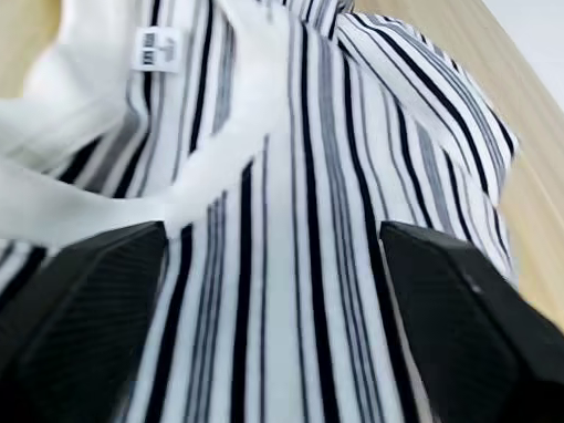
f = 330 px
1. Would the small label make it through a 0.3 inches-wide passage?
No
